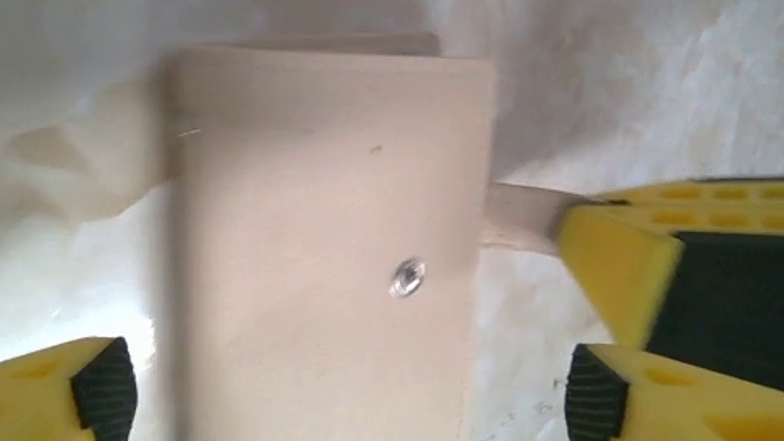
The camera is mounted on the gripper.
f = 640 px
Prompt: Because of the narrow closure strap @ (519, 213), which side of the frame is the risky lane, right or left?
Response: right

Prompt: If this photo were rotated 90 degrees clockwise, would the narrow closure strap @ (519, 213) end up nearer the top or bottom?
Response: bottom

